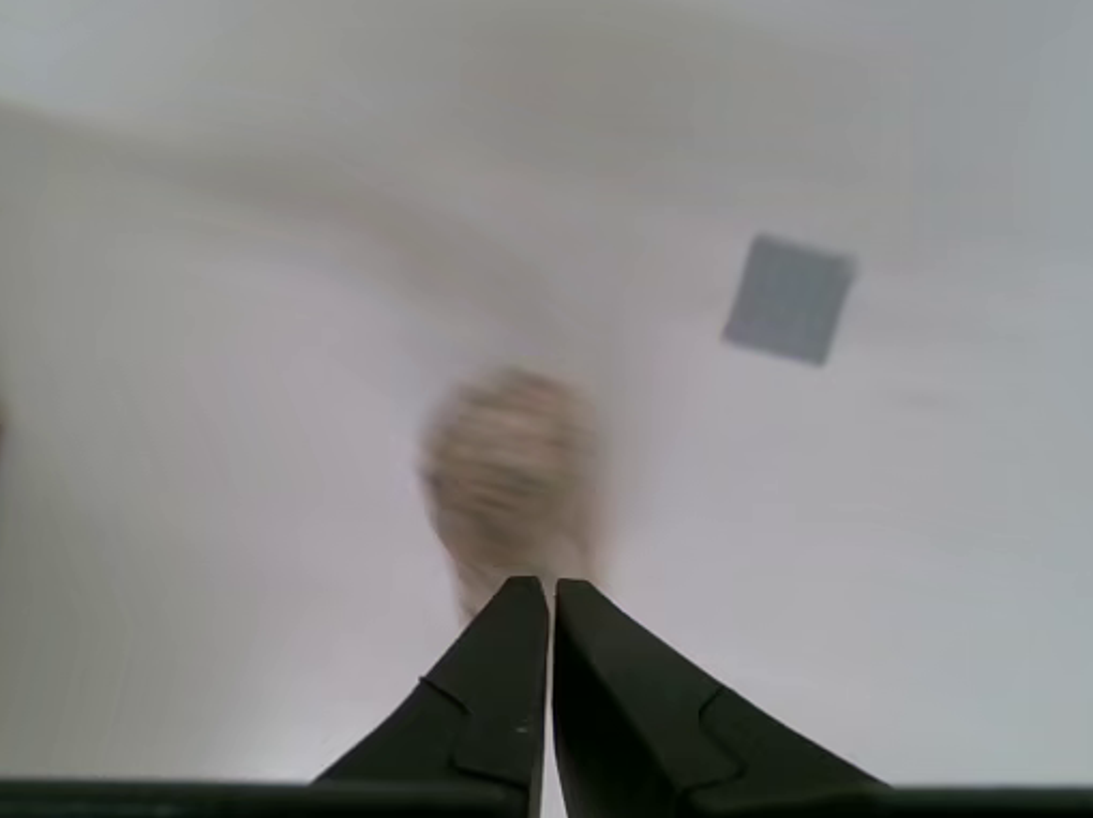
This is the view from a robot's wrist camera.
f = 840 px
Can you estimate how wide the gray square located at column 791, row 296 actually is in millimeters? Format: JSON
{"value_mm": 23}
